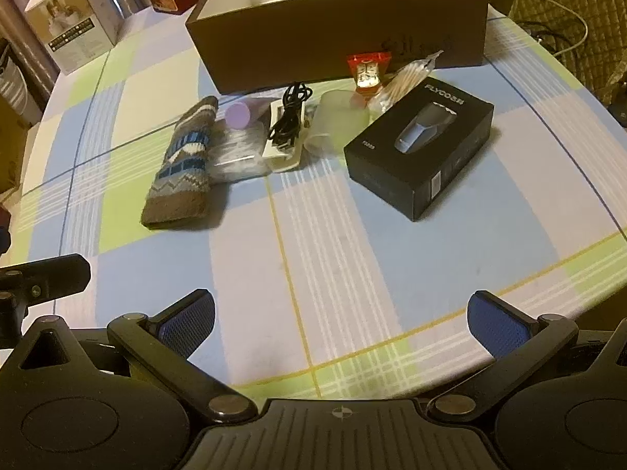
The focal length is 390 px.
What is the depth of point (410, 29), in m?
0.392
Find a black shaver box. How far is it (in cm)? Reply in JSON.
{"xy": [420, 149], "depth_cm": 32.0}
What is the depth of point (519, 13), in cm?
92.6
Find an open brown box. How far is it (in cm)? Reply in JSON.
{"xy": [336, 45], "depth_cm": 41.5}
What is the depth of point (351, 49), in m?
0.418
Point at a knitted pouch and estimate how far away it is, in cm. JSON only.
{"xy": [185, 166], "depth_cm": 35.2}
